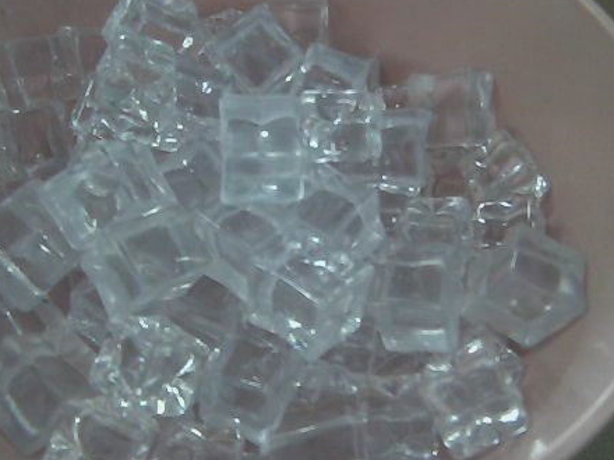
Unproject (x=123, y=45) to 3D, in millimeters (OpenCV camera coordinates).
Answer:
(-55, -55, 191)

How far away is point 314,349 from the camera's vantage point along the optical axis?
17.0 cm

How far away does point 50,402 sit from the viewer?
15.8cm

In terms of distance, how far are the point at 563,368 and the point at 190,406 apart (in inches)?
3.56

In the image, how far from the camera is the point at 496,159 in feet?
0.67

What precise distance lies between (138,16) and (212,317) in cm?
9.7

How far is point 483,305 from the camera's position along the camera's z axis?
0.18 metres

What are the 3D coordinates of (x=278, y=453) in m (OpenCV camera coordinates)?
(-0.007, 0.055, 0.159)

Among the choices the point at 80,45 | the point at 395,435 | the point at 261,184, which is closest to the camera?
the point at 395,435

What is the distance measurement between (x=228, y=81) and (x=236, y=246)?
0.06 m

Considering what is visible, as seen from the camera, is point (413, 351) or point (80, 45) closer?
point (413, 351)

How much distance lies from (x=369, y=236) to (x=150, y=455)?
0.08 meters

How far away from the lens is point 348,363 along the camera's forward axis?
17.4 centimetres

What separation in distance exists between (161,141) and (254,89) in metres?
0.03

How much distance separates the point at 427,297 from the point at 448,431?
36mm

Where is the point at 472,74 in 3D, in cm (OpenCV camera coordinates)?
(5.3, -5.0, 21.0)

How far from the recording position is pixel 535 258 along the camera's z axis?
178 millimetres

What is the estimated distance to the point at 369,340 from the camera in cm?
17.7

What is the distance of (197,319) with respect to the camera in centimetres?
17.4

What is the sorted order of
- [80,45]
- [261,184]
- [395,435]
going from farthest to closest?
1. [80,45]
2. [261,184]
3. [395,435]

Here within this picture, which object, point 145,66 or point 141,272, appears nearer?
point 141,272

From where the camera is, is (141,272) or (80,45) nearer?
(141,272)

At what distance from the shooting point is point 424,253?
18.4cm
